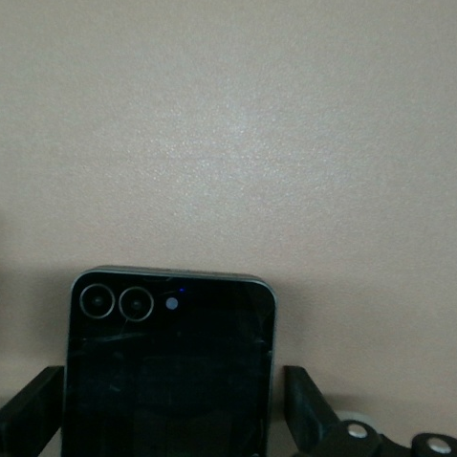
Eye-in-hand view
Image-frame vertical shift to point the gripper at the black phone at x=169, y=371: Up.
